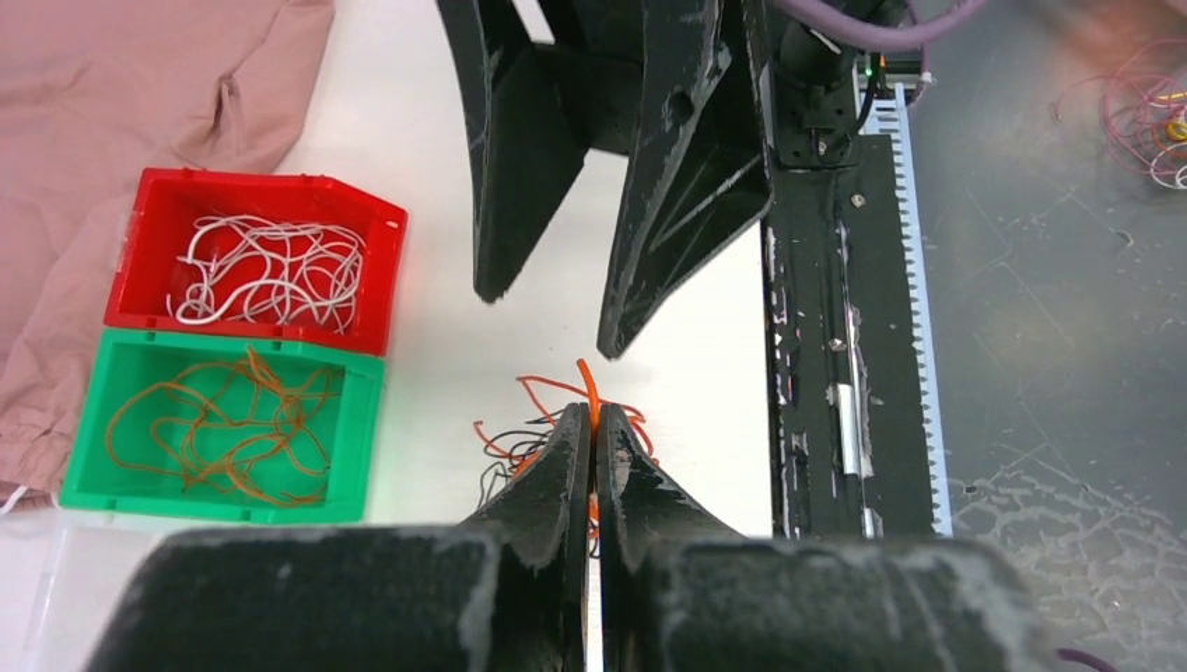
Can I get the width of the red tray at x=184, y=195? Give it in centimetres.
12.0 centimetres, roughly.
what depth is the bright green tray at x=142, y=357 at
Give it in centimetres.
It's roughly 42.4 centimetres from the lens.
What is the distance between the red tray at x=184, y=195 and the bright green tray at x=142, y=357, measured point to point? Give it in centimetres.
Roughly 12.4 centimetres.
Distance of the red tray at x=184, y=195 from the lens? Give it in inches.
17.7 inches from the camera.
